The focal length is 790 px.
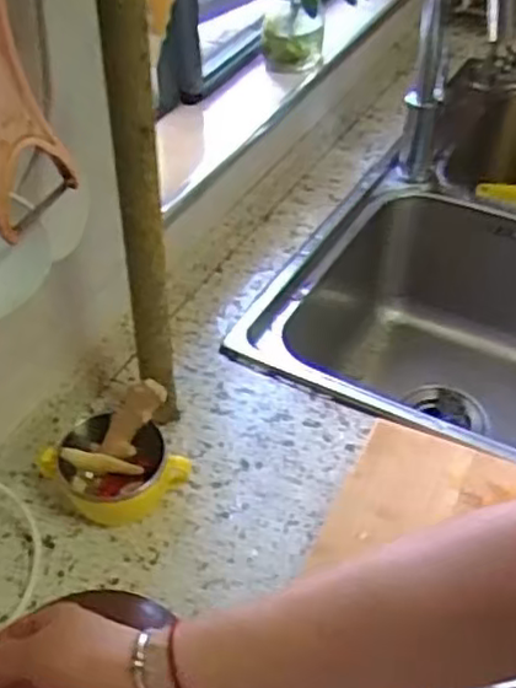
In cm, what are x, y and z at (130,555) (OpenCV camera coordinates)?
(-10.7, 17.9, 65.3)

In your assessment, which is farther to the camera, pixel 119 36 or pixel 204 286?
pixel 204 286

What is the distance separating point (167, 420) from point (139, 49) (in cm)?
34.4

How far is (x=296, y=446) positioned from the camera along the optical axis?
2.434ft

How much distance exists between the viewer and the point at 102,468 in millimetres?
670

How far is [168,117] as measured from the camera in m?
0.93

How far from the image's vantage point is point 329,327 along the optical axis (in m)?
1.15

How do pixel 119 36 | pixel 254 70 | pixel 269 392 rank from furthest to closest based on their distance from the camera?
1. pixel 254 70
2. pixel 269 392
3. pixel 119 36

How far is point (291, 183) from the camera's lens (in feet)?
3.37

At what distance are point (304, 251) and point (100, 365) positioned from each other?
29.8cm

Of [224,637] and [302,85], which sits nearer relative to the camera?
[224,637]

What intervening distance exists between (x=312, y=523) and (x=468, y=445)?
162 mm

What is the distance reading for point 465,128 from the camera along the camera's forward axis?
1.26 meters

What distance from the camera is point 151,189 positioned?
591 mm

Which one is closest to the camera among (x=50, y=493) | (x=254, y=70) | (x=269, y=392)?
(x=50, y=493)

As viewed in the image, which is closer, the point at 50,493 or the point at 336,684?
the point at 336,684

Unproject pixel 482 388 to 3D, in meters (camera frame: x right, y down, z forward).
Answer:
(0.296, 0.061, 1.063)

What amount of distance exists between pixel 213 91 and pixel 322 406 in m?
0.45

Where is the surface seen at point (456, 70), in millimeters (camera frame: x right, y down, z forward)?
(301, -415, 1257)

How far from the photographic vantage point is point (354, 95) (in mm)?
1129

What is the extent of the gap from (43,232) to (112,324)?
33.0 cm

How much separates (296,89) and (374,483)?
0.57 meters

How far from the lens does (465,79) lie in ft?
4.03
